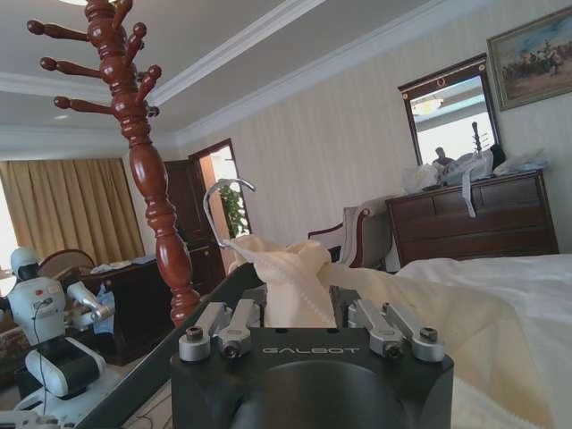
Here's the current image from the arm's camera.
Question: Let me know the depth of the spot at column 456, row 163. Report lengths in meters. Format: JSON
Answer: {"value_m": 2.94}

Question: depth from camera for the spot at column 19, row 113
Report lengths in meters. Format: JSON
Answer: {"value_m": 3.41}

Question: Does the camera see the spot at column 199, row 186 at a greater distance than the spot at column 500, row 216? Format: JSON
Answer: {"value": true}

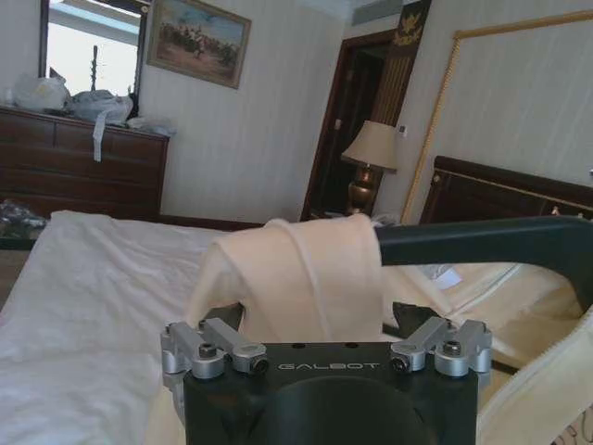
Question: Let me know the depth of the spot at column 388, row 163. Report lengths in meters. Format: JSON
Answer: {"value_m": 2.62}

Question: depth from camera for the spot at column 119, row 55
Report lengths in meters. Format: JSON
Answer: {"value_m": 2.91}

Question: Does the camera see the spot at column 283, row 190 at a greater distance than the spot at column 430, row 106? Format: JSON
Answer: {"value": true}

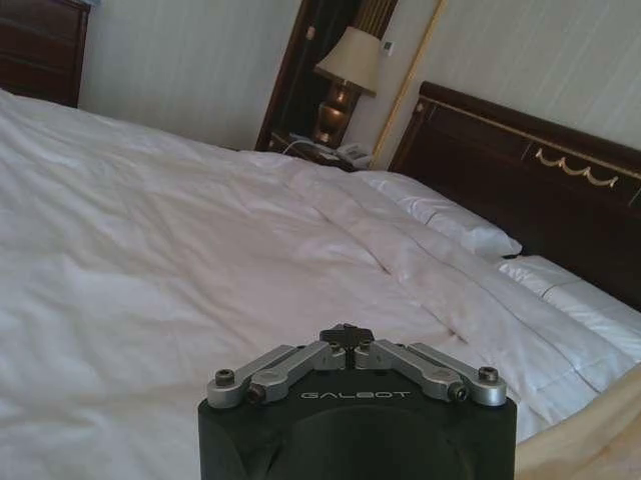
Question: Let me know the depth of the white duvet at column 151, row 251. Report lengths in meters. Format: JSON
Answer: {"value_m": 0.71}

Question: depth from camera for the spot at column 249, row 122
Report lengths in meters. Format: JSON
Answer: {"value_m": 3.70}

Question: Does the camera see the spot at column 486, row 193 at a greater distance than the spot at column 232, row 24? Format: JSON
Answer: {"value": false}

